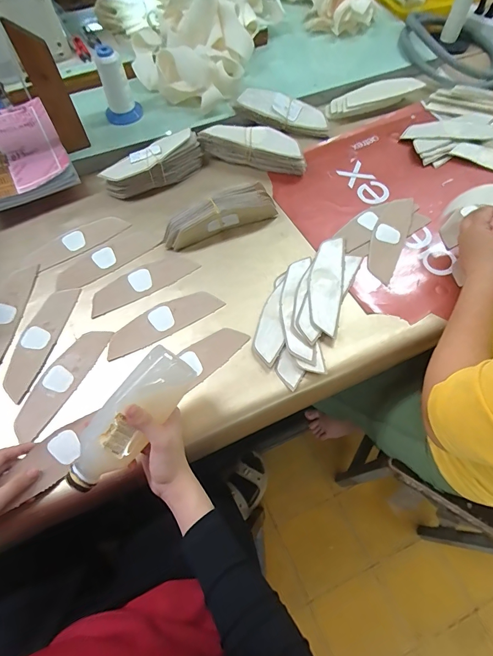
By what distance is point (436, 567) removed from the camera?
0.968m

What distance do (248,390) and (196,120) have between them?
19.74 inches

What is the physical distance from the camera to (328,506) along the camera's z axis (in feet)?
3.411

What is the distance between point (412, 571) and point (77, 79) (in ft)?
4.537

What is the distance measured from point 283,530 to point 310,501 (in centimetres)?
11.0

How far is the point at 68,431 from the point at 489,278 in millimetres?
575

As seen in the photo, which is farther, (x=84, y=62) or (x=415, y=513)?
(x=415, y=513)

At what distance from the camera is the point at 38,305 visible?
544 mm

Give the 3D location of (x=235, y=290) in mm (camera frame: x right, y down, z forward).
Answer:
(-17, -56, 551)

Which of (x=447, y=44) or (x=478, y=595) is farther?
(x=478, y=595)

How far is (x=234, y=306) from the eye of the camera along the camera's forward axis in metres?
0.543

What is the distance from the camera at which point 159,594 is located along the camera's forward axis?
437 mm

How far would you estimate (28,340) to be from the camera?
51.7cm

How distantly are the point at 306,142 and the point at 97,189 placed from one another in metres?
0.387

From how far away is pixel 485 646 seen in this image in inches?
35.39

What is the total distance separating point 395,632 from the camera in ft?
3.027

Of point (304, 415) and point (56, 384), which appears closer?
point (56, 384)

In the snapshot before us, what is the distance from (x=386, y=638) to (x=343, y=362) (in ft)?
2.860

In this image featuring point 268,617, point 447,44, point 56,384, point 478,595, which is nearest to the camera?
point 268,617

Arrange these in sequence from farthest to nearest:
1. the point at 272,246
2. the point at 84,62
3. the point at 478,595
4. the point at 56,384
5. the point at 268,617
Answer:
the point at 478,595 → the point at 84,62 → the point at 272,246 → the point at 56,384 → the point at 268,617

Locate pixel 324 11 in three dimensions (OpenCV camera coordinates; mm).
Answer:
(159, -643, 736)

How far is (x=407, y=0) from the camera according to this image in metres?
0.777

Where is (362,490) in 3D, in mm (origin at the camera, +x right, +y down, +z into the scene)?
(334, 471, 1046)
